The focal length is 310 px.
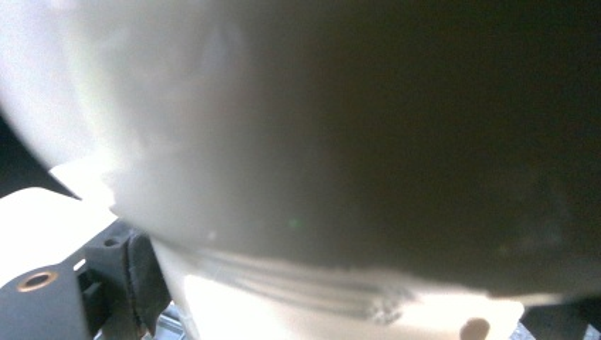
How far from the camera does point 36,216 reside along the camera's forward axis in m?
0.39

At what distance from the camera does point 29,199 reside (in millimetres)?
417

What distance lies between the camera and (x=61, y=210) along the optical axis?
401 mm

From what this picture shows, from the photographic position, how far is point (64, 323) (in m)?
0.06

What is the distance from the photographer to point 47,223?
379 mm

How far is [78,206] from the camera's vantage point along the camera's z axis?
1.346ft
